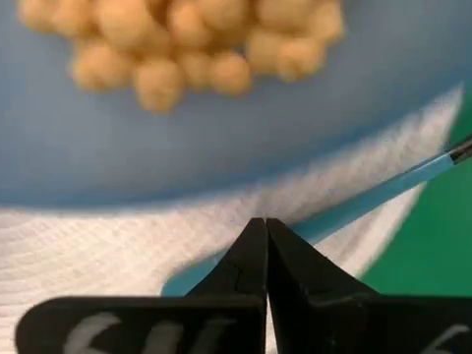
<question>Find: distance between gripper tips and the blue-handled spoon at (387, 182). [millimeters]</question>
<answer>Roughly 45 mm.</answer>
